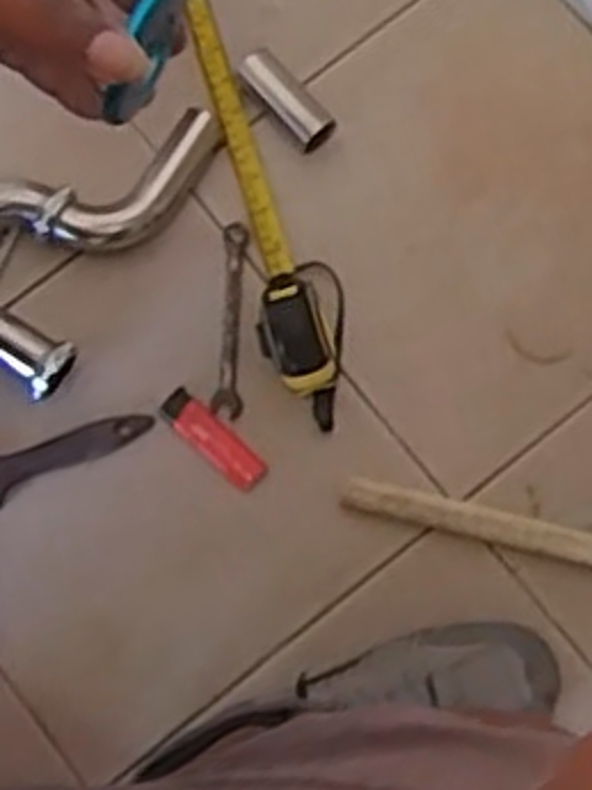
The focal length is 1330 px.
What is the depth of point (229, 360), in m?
0.91
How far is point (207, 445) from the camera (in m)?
0.88
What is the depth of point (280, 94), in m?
0.93
